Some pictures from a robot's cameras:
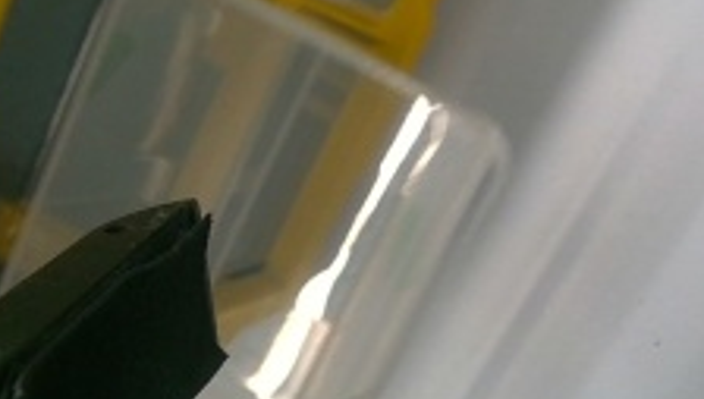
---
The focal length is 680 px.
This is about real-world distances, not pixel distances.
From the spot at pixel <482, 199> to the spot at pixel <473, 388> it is 9 centimetres.
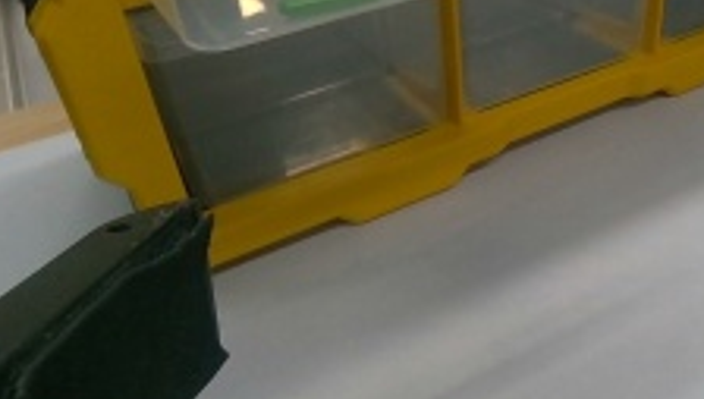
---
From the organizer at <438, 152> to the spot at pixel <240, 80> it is 9 centimetres.
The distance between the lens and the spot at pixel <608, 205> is 29 centimetres.
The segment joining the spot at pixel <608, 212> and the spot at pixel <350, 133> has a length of 12 centimetres.
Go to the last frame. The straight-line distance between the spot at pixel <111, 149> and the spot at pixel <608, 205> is 19 centimetres.
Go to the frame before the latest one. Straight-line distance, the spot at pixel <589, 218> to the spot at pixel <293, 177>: 13 centimetres.
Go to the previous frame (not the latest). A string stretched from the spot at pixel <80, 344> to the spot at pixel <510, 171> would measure 26 centimetres.
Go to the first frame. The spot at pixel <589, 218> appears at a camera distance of 29 centimetres.
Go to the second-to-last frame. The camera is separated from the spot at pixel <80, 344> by 7 centimetres.
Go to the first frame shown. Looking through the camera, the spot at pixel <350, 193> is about 34 centimetres away.
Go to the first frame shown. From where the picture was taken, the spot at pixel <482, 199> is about 31 centimetres away.
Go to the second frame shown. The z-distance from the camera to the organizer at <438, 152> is 30 centimetres.
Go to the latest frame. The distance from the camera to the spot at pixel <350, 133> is 29 centimetres.
